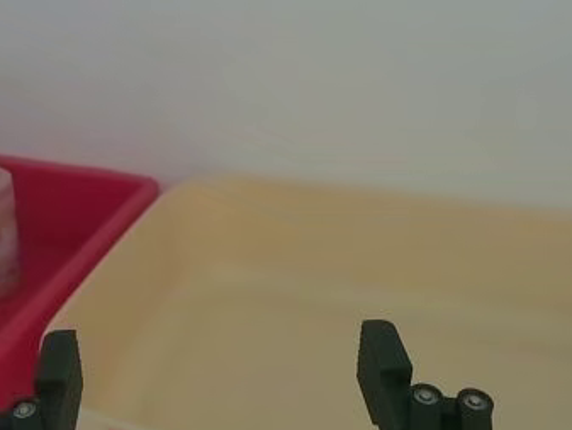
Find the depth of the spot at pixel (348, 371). about 39.7 centimetres
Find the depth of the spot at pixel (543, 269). about 43.4 centimetres
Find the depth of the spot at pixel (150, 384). about 36.9 centimetres
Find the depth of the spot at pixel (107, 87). about 45.2 centimetres
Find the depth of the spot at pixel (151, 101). about 45.1 centimetres
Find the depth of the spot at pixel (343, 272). about 46.1 centimetres
